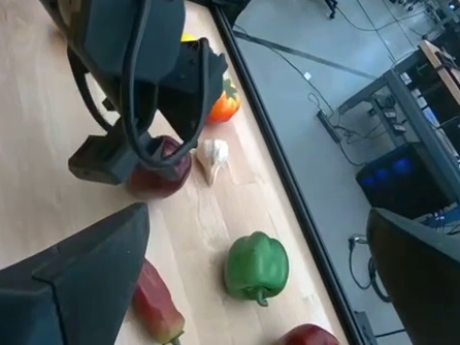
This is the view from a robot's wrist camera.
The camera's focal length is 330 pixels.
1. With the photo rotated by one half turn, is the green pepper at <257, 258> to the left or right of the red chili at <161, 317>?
Left.
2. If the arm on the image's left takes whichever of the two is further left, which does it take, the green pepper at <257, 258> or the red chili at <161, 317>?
The red chili.
